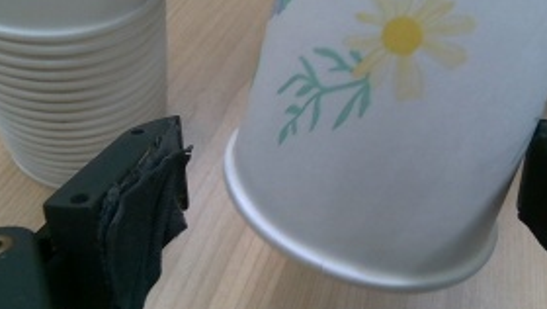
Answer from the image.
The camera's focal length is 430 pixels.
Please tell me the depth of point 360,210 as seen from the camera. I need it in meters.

0.082 m

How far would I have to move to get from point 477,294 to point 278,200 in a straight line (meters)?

0.167 m

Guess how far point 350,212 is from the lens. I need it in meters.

0.083 m

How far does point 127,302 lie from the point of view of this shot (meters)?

0.079 m

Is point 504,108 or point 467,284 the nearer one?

point 504,108

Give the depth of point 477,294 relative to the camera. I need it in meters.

0.208 m

